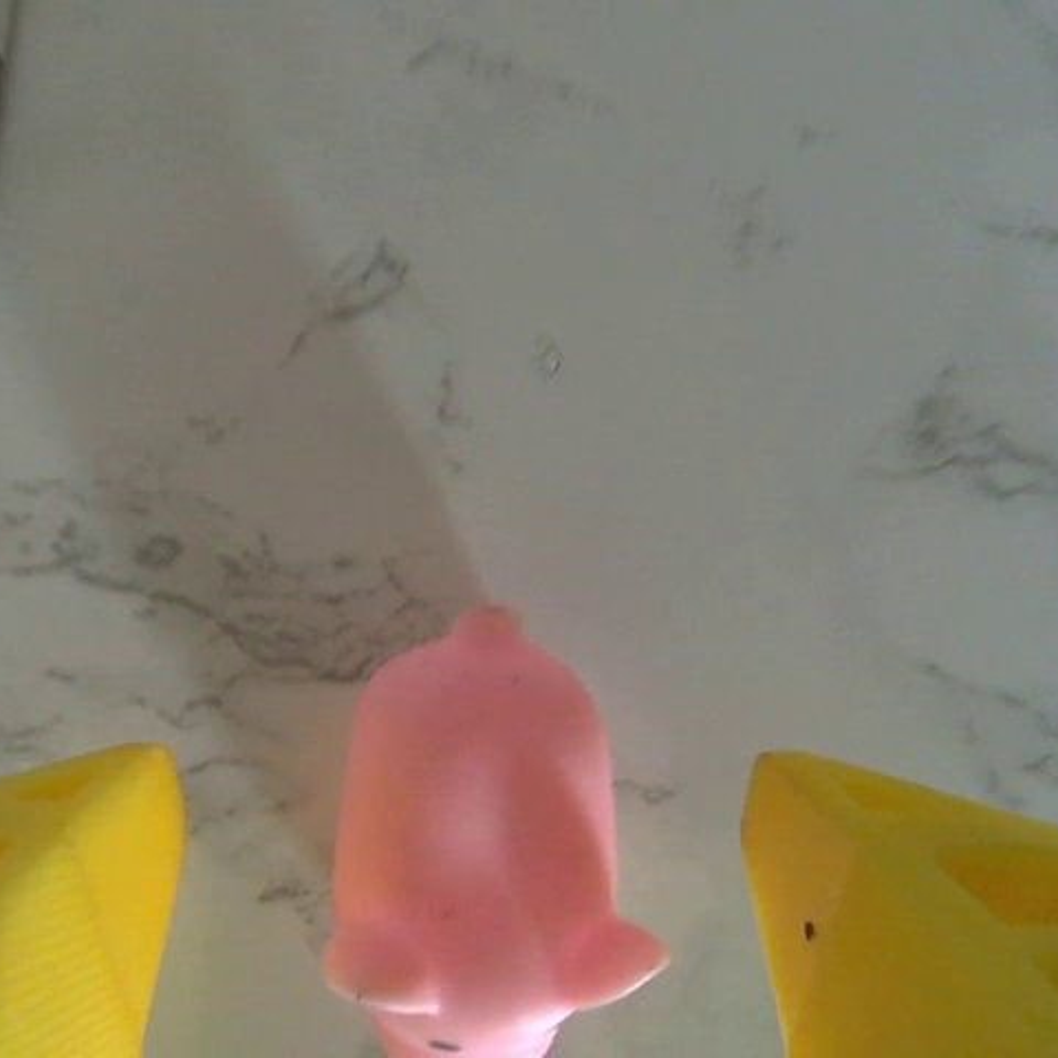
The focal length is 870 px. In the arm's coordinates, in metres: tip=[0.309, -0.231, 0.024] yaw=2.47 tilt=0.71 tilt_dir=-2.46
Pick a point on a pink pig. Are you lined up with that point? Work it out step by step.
Pink pig: at (470, 849)
Spot straight below the gripper: (464, 794)
Offset right in the picture ≈ -0.001 m
Offset up in the picture ≈ -0.003 m
Picture right, in the arm's axes = (cos(yaw), sin(yaw)) = (cos(2.47), sin(2.47)) = (-0.783, 0.622)
Picture up, in the arm's axes = (-sin(yaw), cos(yaw)) = (-0.622, -0.783)
Move = offset right × picture right + offset up × picture up = -0.001 × (-0.783, 0.622) + (-0.003) × (-0.622, -0.783) = (0.003, 0.002) m
New position = tip + move = (0.309, -0.231) + (0.003, 0.002) = (0.312, -0.229) m
Length of the move = √(0.003² + 0.002²) = 0.004 m
Lined up (within 0.02 m)? 0.004 < 0.02, so yes
